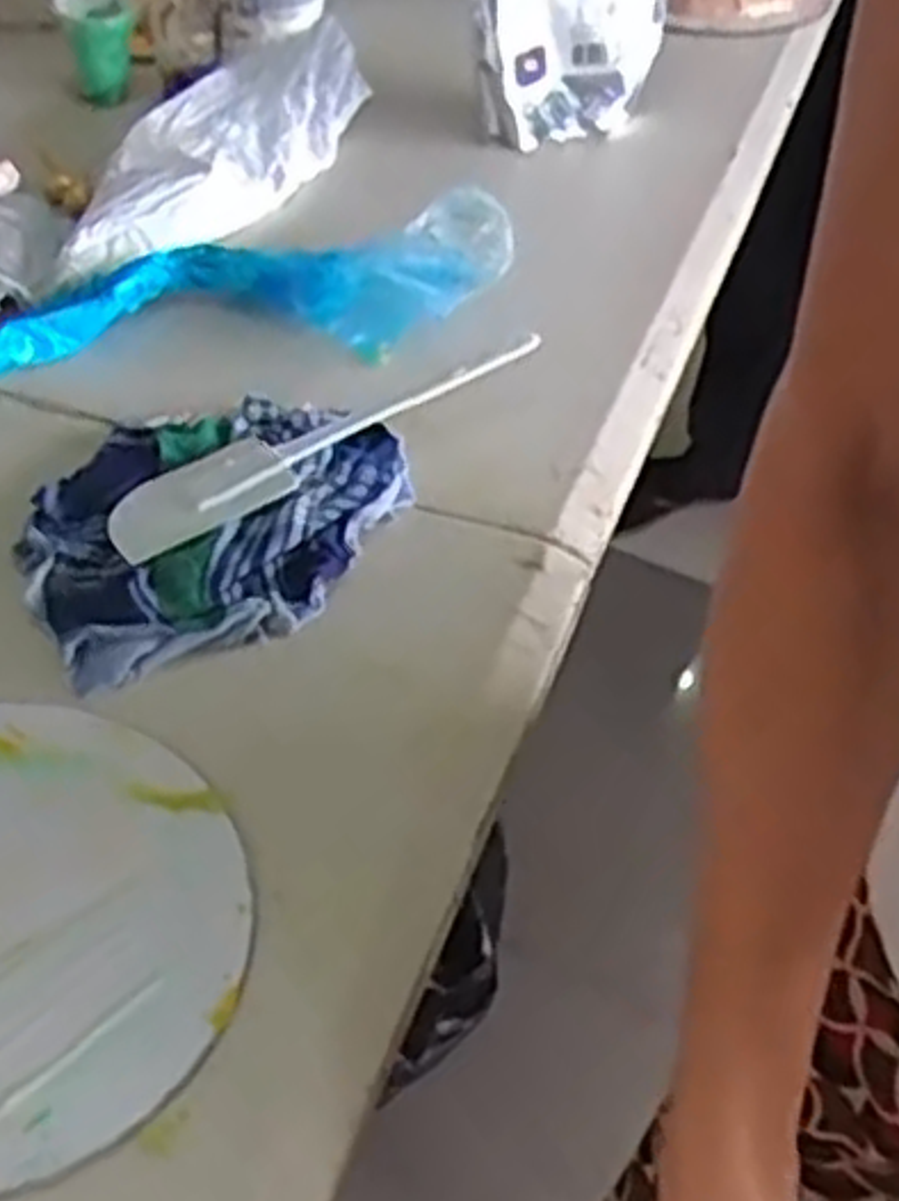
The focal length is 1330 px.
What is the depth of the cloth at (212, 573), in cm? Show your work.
Opposite edges: (25, 588), (409, 469)
Real size ~ 17.7 cm
Size in pixels = sqrt((409 - 25)**2 + (588 - 469)**2) = 402 px
Depth = focal length * real size / size in pixels = 1330 * 17.7 / 402 = 58.6 cm
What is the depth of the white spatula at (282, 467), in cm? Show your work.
Opposite edges: (109, 538), (538, 346)
Real size ~ 21.4 cm
Size in pixels = sqrt((538 - 109)**2 + (538 - 346)**2) = 470 px
Depth = focal length * real size / size in pixels = 1330 * 21.4 / 470 = 60.6 cm
